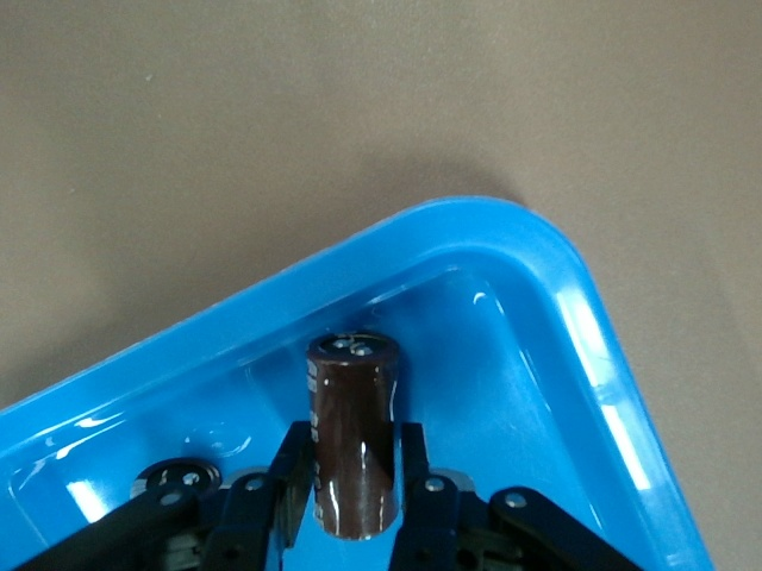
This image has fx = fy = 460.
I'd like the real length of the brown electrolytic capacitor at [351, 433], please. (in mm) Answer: 63 mm, roughly.
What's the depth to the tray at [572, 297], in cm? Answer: Close to 12.1 cm.
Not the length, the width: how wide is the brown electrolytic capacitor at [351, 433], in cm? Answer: Around 2.5 cm across.
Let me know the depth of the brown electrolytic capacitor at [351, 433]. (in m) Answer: It's about 0.138 m away.
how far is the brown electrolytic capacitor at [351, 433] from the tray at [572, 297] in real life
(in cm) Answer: It comes to 7.4 cm.
